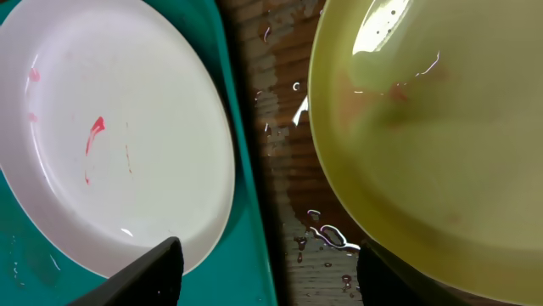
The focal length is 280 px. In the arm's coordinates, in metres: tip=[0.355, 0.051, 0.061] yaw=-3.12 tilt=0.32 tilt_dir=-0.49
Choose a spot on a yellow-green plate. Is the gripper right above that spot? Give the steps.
Yellow-green plate: at (427, 69)
Going straight down, the gripper lands at: (303, 180)
Offset right in the picture ~ 0.056 m
Offset up in the picture ~ 0.063 m
Picture right, in the arm's axes = (cos(yaw), sin(yaw)) = (cos(-3.12), sin(-3.12)) = (-1.000, -0.022)
Picture up, in the arm's axes = (-sin(yaw), cos(yaw)) = (0.022, -1.000)
Move = offset right * picture right + offset up * picture up = 0.056 * (-1.000, -0.022) + 0.063 * (0.022, -1.000) = (-0.055, -0.064) m
Goal = tip + move = (0.355, 0.051) + (-0.055, -0.064) = (0.300, -0.013) m
Length of the move = sqrt((-0.055)**2 + (-0.064)**2) = 0.084 m
Lined up (within 0.02 m)? 0.084 >= 0.02, so no
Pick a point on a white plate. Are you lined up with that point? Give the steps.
White plate: at (117, 150)
Going straight down, the gripper lands at: (303, 180)
Offset right in the picture ~ -0.126 m
Offset up in the picture ~ 0.010 m
Picture right, in the arm's axes = (cos(yaw), sin(yaw)) = (cos(-3.12), sin(-3.12)) = (-1.000, -0.022)
Picture up, in the arm's axes = (-sin(yaw), cos(yaw)) = (0.022, -1.000)
Move = offset right * picture right + offset up * picture up = -0.126 * (-1.000, -0.022) + 0.010 * (0.022, -1.000) = (0.126, -0.007) m
Goal = tip + move = (0.355, 0.051) + (0.126, -0.007) = (0.481, 0.044) m
Length of the move = sqrt(0.126**2 + (-0.007)**2) = 0.126 m
Lined up (within 0.02 m)? 0.126 >= 0.02, so no
